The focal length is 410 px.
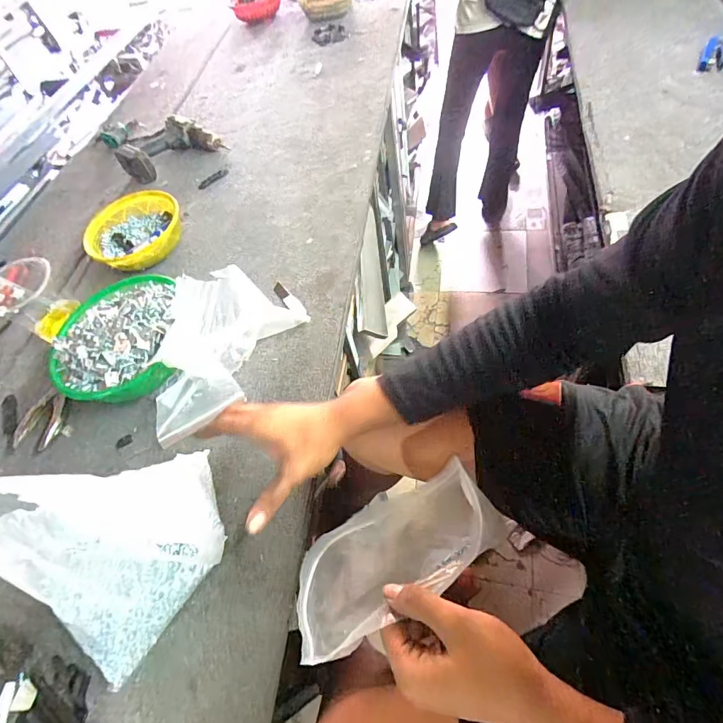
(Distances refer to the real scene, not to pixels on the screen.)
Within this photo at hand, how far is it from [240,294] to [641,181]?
0.891 meters

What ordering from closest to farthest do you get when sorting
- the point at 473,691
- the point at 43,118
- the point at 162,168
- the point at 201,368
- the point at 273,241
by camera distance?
the point at 473,691 < the point at 201,368 < the point at 273,241 < the point at 162,168 < the point at 43,118

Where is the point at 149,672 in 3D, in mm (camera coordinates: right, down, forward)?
(-243, 356, 472)

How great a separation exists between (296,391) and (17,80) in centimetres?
189.6

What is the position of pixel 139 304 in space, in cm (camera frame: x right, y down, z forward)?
(-34.3, -8.8, 63.7)

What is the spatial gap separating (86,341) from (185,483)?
11.45 inches

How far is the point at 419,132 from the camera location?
2.087 metres

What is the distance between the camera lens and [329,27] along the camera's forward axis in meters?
1.138

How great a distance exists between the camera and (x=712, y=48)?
1028 millimetres

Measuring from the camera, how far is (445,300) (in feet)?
6.527

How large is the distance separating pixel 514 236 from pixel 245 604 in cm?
212.8

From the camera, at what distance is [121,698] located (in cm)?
46.3

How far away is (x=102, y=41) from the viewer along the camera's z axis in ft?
5.660

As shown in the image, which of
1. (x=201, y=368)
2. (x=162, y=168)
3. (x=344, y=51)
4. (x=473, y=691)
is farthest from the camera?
(x=344, y=51)

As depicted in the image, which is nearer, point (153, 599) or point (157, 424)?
point (153, 599)

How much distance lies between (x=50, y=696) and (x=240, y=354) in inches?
18.02

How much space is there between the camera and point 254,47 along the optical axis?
1148 millimetres

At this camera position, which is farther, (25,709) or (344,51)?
(344,51)

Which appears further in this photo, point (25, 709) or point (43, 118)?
point (43, 118)

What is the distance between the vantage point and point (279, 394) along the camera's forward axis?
2.100 ft

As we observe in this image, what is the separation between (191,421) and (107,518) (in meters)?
0.226

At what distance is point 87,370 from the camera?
0.605 meters

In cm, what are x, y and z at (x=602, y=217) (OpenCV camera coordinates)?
(49.5, -29.6, 84.5)
